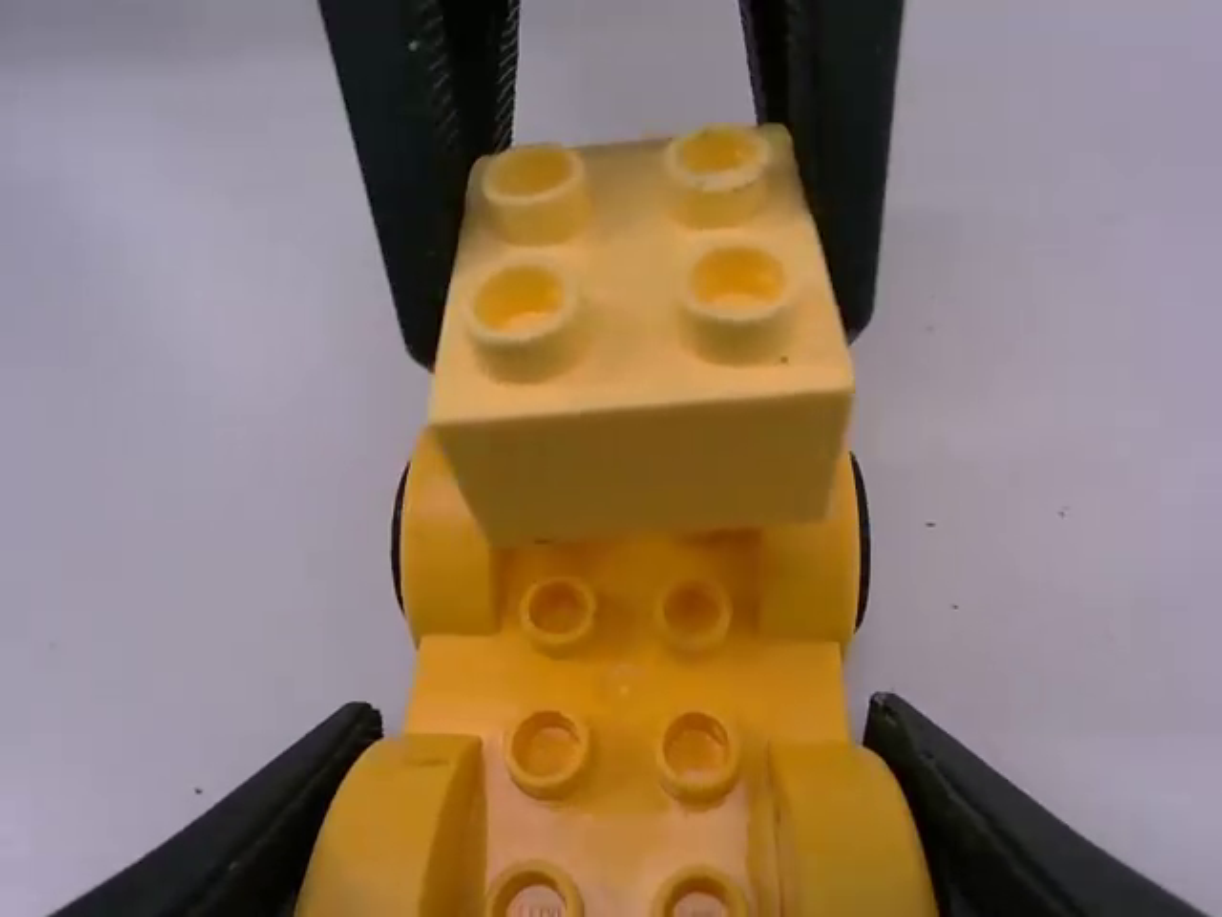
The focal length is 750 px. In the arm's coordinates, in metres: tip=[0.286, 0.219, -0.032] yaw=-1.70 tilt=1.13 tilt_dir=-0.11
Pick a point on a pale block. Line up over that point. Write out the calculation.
Pale block: at (640, 449)
Going straight down, the gripper lands at: (618, 742)
Error right in the picture ≈ 0.004 m
Error up in the picture ≈ 0.007 m
Picture right, in the arm's axes = (cos(yaw), sin(yaw)) = (cos(-1.70), sin(-1.70)) = (-0.129, -0.992)
Picture up, in the arm's axes = (-sin(yaw), cos(yaw)) = (0.992, -0.129)
Move = error right × picture right + error up × picture up = 0.004 × (-0.129, -0.992) + 0.007 × (0.992, -0.129) = (0.006, -0.005) m
New position = tip + move = (0.286, 0.219) + (0.006, -0.005) = (0.292, 0.214) m
Length of the move = √(0.006² + (-0.005)²) = 0.008 m
Lined up to begin with (within 0.02 m)? 0.008 < 0.02, so yes
